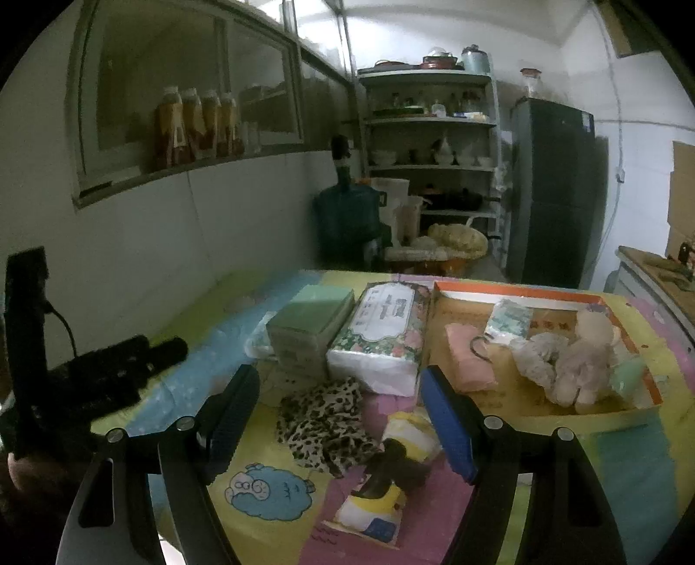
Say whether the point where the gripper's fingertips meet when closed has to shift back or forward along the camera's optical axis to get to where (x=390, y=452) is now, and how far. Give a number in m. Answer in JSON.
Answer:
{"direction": "forward", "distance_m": 0.039}

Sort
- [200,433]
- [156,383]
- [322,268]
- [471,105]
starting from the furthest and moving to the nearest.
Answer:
[471,105]
[322,268]
[156,383]
[200,433]

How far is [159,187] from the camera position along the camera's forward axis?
38.6 centimetres

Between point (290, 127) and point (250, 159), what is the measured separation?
0.530 meters

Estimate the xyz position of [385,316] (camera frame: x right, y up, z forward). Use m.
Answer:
(0.044, -0.019, 0.272)

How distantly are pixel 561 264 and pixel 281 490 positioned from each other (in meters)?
2.215

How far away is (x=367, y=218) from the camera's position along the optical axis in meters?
1.014

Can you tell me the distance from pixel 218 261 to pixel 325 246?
0.595 m

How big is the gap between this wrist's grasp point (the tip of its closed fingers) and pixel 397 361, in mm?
106

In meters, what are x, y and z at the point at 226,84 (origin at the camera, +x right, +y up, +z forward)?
(-0.355, 0.654, 0.571)

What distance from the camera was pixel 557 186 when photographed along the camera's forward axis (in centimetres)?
125.4

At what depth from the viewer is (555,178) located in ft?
4.047

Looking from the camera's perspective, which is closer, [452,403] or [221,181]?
[452,403]

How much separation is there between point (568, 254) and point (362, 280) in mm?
1947

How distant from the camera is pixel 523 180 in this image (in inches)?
57.66

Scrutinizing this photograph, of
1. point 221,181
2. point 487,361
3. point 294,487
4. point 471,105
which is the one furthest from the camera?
point 471,105

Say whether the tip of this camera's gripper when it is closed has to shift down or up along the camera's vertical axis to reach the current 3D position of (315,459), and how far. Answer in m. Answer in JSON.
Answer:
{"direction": "down", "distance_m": 0.085}

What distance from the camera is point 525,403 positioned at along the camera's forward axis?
0.670ft

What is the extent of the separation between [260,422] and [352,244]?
0.893 meters

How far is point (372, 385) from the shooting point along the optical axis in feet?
0.821

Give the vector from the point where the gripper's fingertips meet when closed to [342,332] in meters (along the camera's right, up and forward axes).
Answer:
(-0.001, 0.002, 0.134)

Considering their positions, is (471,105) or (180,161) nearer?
(180,161)

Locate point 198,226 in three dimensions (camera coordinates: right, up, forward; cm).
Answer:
(-30.6, 15.2, 50.0)

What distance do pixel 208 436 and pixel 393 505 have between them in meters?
0.141

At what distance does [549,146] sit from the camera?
113.9 cm

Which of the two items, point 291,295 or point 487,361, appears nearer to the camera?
point 487,361

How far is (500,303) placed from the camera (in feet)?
1.038
